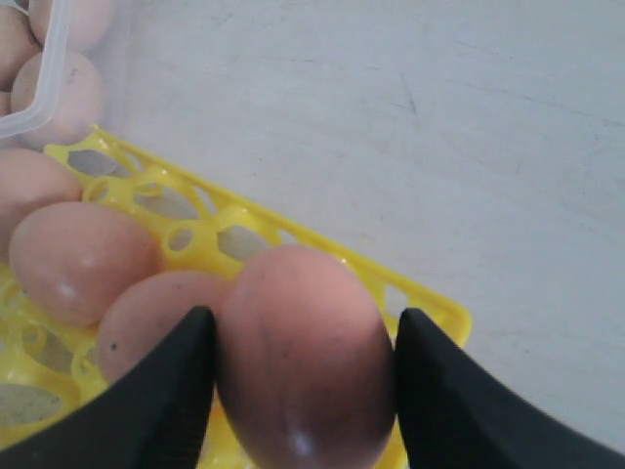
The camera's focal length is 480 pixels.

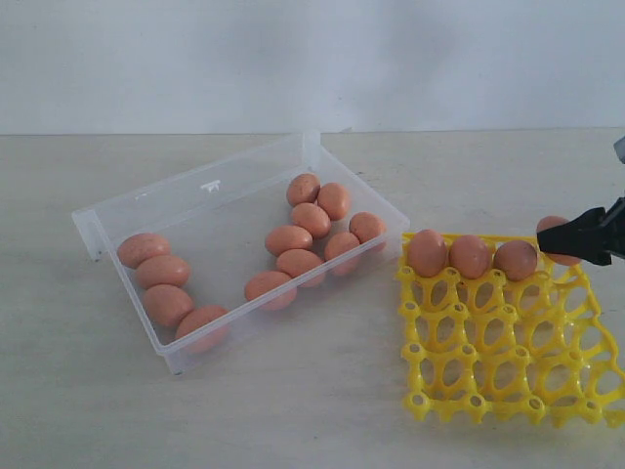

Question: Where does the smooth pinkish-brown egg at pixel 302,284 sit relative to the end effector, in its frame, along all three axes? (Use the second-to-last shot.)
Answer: Estimate: 1 mm left, 18 mm up and 3 mm back.

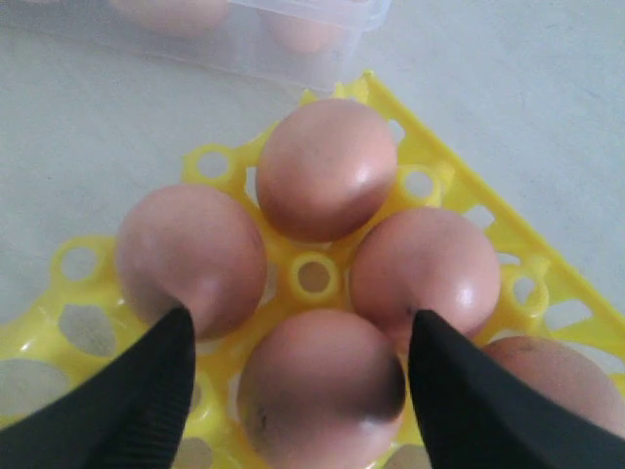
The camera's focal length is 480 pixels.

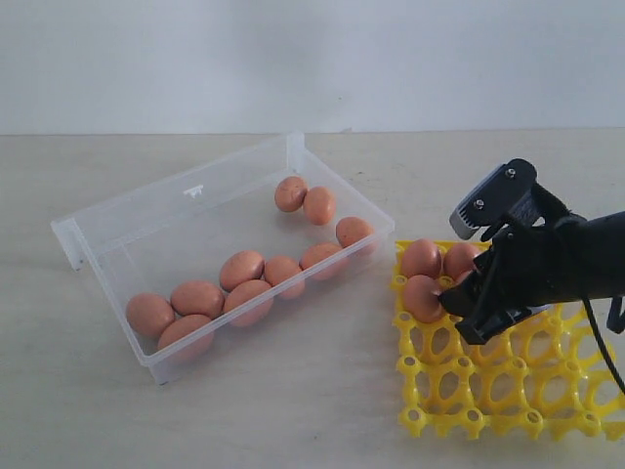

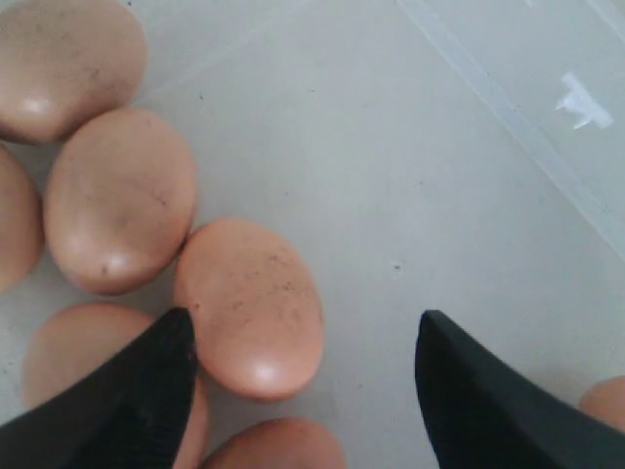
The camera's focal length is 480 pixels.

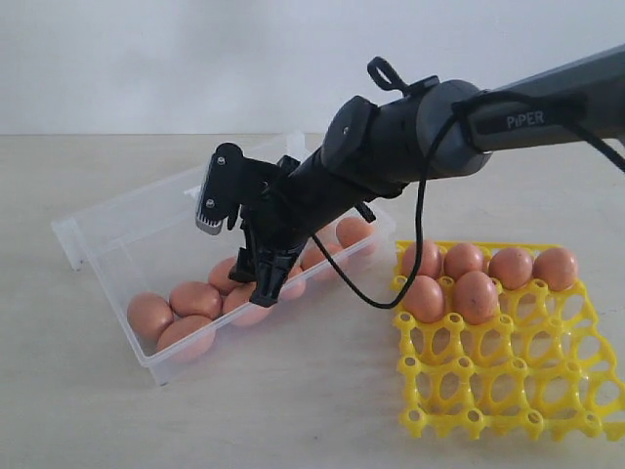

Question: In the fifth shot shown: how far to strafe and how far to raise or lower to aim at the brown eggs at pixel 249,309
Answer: About 15 mm left and 6 mm up.

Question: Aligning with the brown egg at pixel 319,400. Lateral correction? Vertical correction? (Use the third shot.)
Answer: About 2 mm right and 3 mm down.

